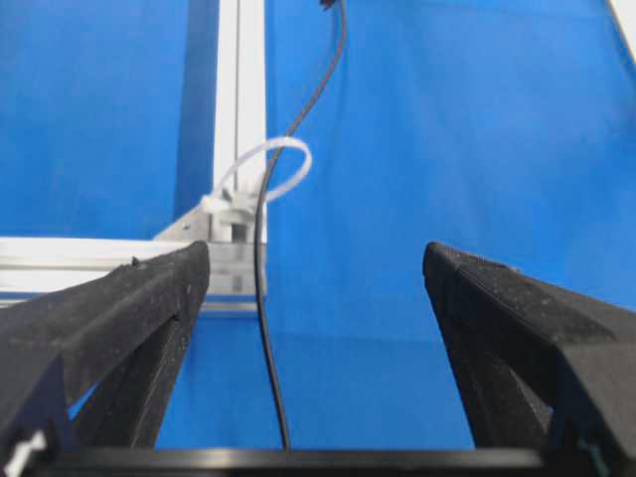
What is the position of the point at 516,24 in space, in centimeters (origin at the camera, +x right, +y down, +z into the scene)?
(16.8, -16.8, 50.6)

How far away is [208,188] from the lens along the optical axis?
1.236 ft

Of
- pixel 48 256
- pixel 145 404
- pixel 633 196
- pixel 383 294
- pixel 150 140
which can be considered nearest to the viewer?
pixel 145 404

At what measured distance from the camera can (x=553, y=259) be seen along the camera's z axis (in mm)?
388

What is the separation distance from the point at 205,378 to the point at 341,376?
0.07m

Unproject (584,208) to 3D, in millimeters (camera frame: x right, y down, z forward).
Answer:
(182, -17, 414)

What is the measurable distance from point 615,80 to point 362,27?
202 millimetres

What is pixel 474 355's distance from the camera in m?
0.13

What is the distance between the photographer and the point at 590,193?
42.2 cm

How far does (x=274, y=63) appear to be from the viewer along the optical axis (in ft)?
1.44

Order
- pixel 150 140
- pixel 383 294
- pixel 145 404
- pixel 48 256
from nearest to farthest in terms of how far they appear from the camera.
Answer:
pixel 145 404 < pixel 48 256 < pixel 383 294 < pixel 150 140

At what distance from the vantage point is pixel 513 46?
490mm

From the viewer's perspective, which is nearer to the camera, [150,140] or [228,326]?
[228,326]

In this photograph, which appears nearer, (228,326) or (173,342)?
(173,342)

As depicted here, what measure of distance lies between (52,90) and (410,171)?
0.23 meters

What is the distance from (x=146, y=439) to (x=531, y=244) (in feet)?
1.05

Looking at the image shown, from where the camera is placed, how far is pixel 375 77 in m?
0.45

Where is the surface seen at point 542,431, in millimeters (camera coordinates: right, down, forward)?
(41, 34, 110)

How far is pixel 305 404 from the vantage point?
31.7cm

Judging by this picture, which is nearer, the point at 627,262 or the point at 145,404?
the point at 145,404

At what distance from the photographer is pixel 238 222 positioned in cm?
33.3

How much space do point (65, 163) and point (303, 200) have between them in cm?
14.2

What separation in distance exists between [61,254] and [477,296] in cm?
24.7
